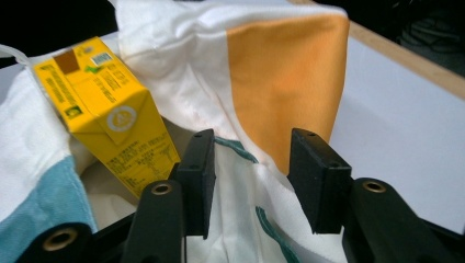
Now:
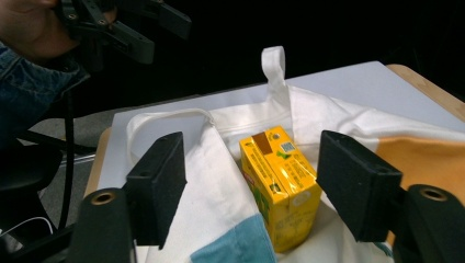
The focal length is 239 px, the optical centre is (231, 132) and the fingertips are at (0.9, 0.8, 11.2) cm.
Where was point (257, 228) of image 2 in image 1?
[62, 176]
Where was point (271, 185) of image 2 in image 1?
[67, 109]
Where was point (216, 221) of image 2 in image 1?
[21, 186]
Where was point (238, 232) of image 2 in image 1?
[39, 190]
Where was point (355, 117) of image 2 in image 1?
[200, 14]
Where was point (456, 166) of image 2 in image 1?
[310, 46]
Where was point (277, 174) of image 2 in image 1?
[79, 94]
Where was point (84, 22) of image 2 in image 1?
out of view
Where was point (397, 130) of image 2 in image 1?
[244, 16]
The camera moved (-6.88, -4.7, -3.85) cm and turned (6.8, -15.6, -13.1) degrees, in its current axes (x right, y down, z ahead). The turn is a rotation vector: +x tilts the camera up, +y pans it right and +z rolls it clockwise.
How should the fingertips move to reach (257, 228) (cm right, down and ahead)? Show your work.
Same point in image 1: (62, 176)
Lens distortion: small
Without the rotation = (62, 176) rotated by (-6.8, 15.6, 13.1) degrees = (136, 169)
Shift in x = 136 - 257 = -121 px
Pixels from centre = 136 - 231 = -95 px
Depth = (focal length * move right - pixels from centre * move ahead) / shift = (239 * (-6.88) - (-95) * (-3.85)) / (-121) = (-1644.32 - 365.75) / (-121) = -2010.07 / (-121) = 16.6 cm
Right of the camera = (x - centre x) * depth / focal length = (257 - 231) * 16.6 / 239 = 1.8 cm
Down from the camera = (y - centre y) * depth / focal length = (228 - 132) * 16.6 / 239 = 6.7 cm
From the fingertips = (right, down, depth) - fingertips = (1.8, 6.7, 16.6) - (0.9, 0.8, 11.2) = (0.9, 5.9, 5.4) cm
If I closed now, would that point be between the fingertips? no
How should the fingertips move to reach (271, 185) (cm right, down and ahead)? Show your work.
Same point in image 1: (67, 109)
Lens distortion: small
Without the rotation = (67, 109) rotated by (-6.8, 15.6, 13.1) degrees = (155, 114)
Shift in x = 155 - 271 = -116 px
Pixels from centre = 155 - 231 = -76 px
Depth = (focal length * move right - pixels from centre * move ahead) / shift = (239 * (-6.88) - (-76) * (-3.85)) / (-116) = (-1644.32 - 292.6) / (-116) = -1936.92 / (-116) = 16.7 cm
Right of the camera = (x - centre x) * depth / focal length = (271 - 231) * 16.7 / 239 = 2.8 cm
Down from the camera = (y - centre y) * depth / focal length = (185 - 132) * 16.7 / 239 = 3.7 cm
From the fingertips = (right, down, depth) - fingertips = (2.8, 3.7, 16.7) - (0.9, 0.8, 11.2) = (1.9, 2.9, 5.5) cm
If I closed now, would that point be between the fingertips? no
